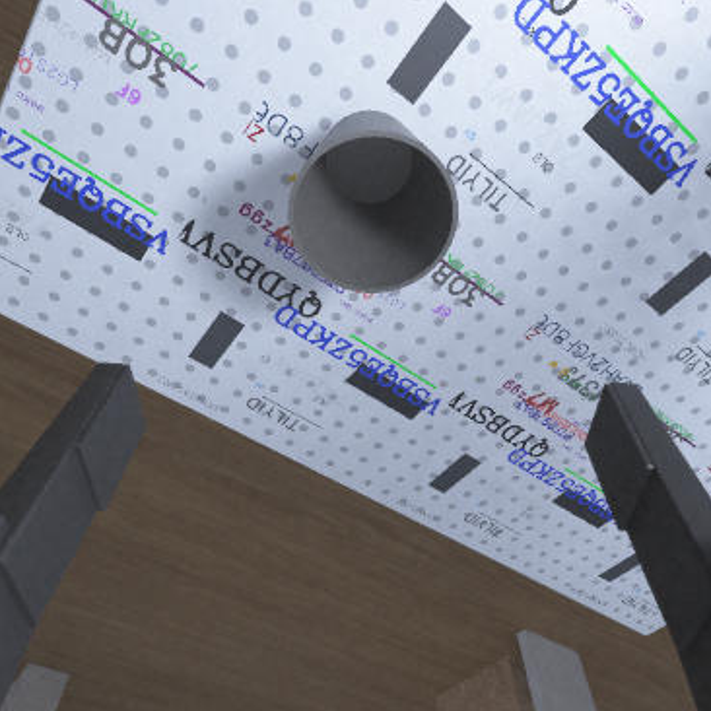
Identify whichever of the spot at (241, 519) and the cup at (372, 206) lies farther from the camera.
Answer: spot at (241, 519)
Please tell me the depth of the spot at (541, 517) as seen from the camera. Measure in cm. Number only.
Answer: 61.5
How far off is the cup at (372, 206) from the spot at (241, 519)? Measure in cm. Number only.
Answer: 133.2
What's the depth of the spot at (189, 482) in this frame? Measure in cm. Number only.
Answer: 149.1
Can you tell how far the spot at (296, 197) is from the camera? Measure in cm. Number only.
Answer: 30.7
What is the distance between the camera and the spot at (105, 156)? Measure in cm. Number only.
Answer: 39.4
